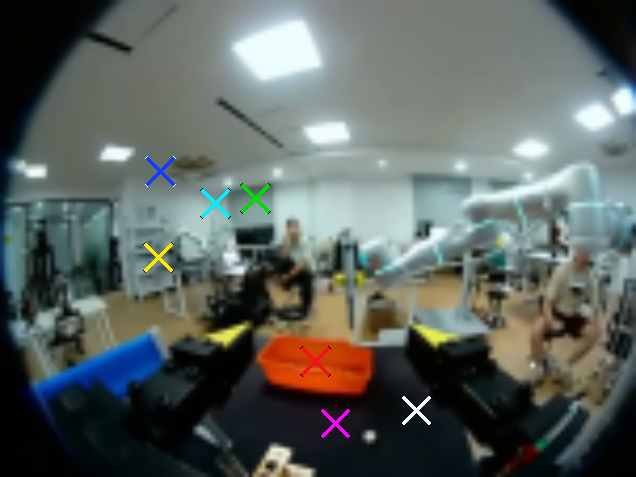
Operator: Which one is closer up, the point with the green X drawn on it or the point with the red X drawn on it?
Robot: point with the red X drawn on it
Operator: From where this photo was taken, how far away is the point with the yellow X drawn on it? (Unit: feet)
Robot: 11.4
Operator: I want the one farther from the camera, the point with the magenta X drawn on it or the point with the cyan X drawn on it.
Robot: point with the cyan X drawn on it
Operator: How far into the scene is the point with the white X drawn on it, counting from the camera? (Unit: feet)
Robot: 1.1
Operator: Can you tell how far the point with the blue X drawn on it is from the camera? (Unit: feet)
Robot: 10.3
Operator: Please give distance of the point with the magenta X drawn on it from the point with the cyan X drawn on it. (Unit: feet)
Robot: 21.4
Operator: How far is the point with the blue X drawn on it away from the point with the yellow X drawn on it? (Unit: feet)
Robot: 6.1
